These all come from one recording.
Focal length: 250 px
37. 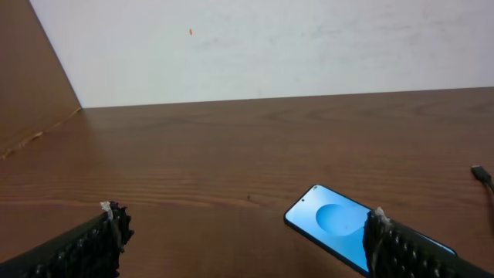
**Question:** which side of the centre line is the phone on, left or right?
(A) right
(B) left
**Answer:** A

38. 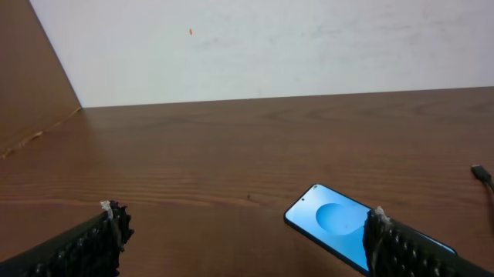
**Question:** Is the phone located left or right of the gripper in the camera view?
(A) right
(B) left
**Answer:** A

